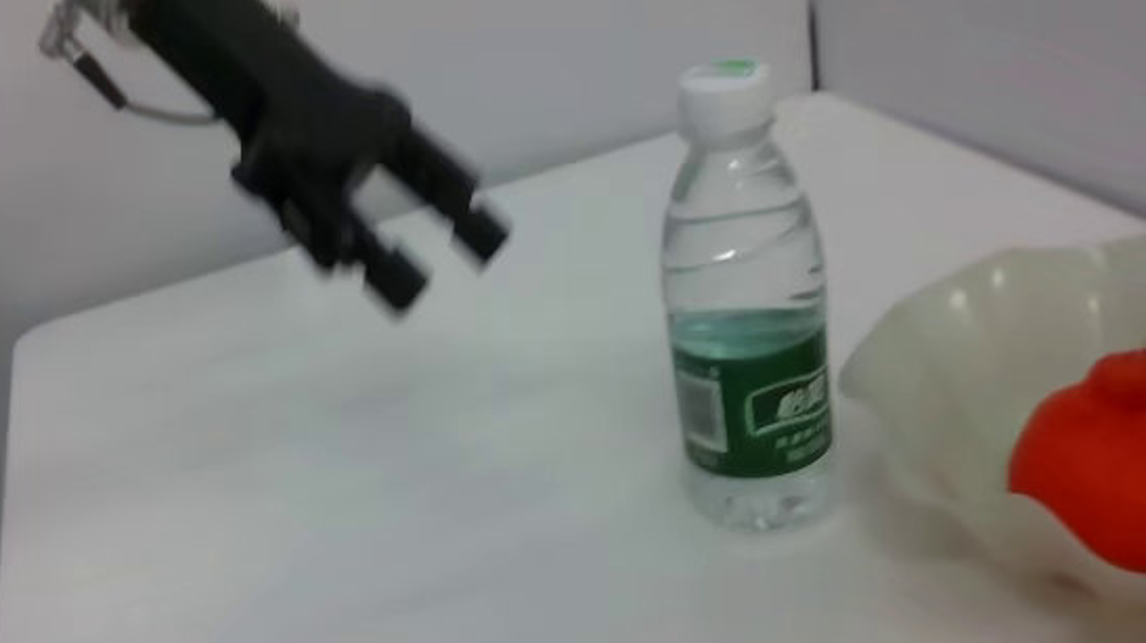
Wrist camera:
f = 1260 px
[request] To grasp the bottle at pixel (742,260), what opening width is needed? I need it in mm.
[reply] I'd put it at 58 millimeters.
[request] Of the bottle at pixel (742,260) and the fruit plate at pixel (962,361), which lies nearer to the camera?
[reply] The nearer one is the bottle.
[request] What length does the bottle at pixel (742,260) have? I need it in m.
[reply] 0.180 meters end to end.
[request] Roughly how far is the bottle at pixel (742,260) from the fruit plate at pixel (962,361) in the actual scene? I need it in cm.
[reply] Roughly 13.5 centimeters.
